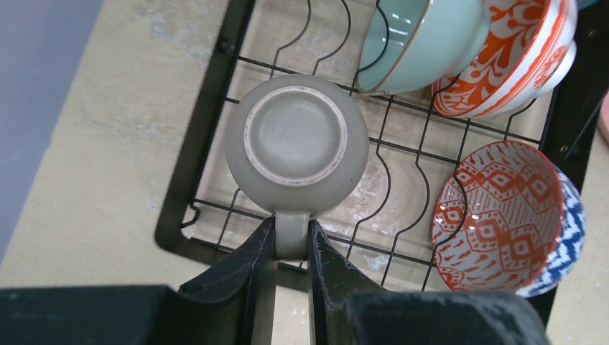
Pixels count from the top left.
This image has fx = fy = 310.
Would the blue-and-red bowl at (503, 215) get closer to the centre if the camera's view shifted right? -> yes
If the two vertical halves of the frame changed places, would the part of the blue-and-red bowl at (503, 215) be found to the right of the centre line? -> no
